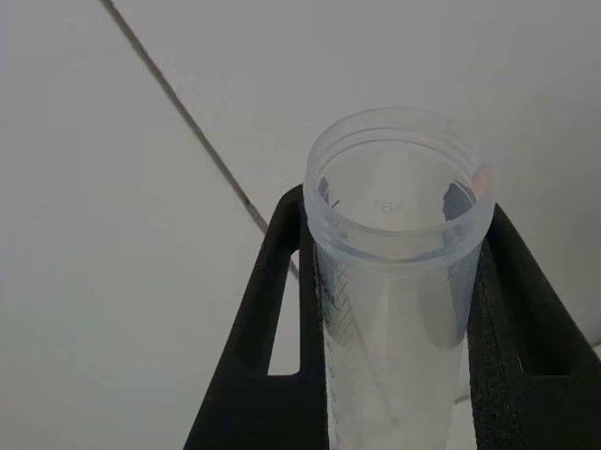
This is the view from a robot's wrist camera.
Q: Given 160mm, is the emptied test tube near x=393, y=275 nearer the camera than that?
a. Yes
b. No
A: a
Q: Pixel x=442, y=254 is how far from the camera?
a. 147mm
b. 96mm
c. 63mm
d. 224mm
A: b
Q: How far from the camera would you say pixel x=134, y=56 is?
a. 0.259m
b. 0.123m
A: a
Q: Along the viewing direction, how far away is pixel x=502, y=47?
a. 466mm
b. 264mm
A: b
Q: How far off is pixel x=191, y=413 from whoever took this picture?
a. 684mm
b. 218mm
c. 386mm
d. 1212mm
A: c
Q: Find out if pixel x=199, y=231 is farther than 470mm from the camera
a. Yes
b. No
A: b
